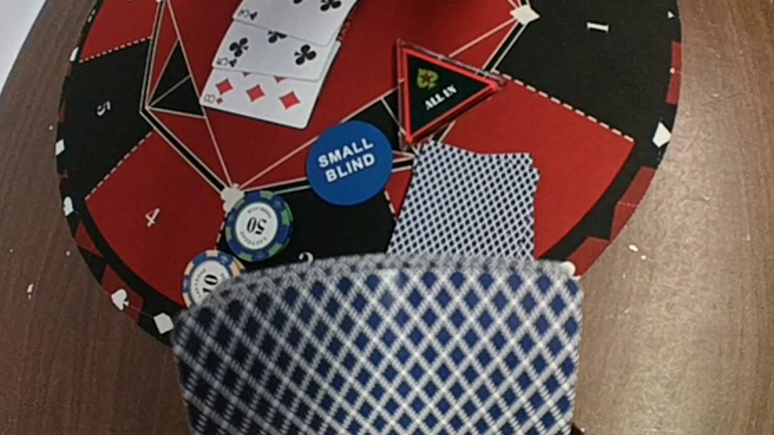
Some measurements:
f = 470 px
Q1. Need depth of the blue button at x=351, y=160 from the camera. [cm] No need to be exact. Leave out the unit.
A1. 25

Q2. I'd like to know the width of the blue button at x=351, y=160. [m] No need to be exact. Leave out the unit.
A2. 0.05

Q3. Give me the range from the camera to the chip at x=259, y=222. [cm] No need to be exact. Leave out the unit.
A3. 25

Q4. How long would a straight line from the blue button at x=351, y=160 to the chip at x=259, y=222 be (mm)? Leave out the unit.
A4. 61

